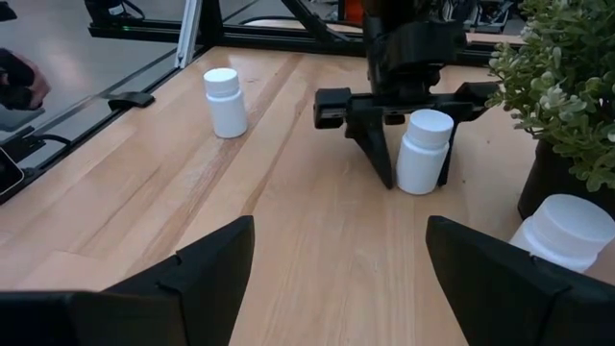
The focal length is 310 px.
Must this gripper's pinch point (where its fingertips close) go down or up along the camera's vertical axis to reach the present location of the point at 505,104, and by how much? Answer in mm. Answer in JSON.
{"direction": "up", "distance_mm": 68}

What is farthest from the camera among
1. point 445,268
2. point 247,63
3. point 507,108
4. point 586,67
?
point 247,63

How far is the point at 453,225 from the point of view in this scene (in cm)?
9.4

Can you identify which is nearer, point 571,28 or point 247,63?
point 571,28

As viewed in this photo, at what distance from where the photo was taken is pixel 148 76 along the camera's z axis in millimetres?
497

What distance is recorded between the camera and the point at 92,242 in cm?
25.6

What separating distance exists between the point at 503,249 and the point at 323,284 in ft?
0.544

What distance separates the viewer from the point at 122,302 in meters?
0.045

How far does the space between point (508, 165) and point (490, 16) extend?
1.872 m

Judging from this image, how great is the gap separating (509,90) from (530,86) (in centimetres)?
1.4

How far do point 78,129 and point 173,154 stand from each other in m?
0.149

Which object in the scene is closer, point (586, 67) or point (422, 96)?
point (586, 67)

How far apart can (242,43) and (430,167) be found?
0.464m

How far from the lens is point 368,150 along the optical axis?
0.306 metres

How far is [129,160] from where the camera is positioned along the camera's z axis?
337 millimetres

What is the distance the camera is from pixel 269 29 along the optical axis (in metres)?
0.612

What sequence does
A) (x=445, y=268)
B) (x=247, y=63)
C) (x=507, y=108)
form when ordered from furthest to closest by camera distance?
(x=247, y=63)
(x=507, y=108)
(x=445, y=268)

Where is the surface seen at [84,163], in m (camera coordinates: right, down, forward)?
(-0.243, -0.012, 0.335)

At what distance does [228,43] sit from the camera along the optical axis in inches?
23.58

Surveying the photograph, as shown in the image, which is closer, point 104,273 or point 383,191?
point 104,273

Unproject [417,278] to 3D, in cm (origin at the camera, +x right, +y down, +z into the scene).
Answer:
(7.9, 7.6, 22.9)

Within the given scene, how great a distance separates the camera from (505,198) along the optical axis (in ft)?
0.948

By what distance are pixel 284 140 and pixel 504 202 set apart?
0.757 feet

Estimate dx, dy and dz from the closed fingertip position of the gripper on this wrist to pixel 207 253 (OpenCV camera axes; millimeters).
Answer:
(-35, 0, -33)

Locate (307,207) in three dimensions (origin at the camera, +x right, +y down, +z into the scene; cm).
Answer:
(-0.2, 2.9, 28.4)

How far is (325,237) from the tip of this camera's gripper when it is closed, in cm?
15.2

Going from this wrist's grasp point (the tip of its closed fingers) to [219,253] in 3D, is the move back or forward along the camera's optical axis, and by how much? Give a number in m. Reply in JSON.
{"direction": "back", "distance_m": 0.032}
